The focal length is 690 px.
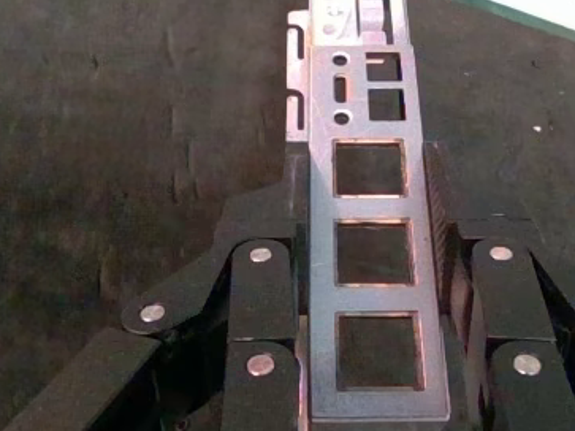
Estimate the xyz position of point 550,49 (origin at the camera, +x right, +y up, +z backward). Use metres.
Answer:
(0.116, 0.073, -0.292)

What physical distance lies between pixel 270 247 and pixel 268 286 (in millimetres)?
11

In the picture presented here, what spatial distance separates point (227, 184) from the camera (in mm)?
202

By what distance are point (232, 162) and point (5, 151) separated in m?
0.062

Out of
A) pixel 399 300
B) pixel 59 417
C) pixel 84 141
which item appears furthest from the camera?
pixel 84 141

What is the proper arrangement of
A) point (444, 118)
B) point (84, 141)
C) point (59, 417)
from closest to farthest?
1. point (59, 417)
2. point (84, 141)
3. point (444, 118)

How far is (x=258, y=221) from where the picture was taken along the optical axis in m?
0.134

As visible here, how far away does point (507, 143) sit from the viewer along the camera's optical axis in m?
0.258

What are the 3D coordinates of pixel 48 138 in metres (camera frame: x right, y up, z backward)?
(-0.062, 0.020, -0.183)

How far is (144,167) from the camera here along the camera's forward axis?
193 millimetres

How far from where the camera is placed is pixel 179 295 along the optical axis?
0.116 m

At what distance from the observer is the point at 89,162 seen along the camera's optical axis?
0.186 metres

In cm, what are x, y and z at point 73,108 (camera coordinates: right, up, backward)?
(-5.8, 2.9, -18.9)

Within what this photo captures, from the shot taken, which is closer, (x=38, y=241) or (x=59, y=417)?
(x=59, y=417)

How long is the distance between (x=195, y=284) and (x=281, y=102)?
11.3 centimetres

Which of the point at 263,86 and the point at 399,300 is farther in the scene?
the point at 263,86

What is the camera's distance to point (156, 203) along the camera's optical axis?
190 mm

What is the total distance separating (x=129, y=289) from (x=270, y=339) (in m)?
0.083

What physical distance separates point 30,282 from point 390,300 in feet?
0.284

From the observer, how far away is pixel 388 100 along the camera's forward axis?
0.171m

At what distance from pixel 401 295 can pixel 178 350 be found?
0.055 m

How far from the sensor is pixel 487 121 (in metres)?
0.258

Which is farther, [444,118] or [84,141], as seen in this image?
[444,118]
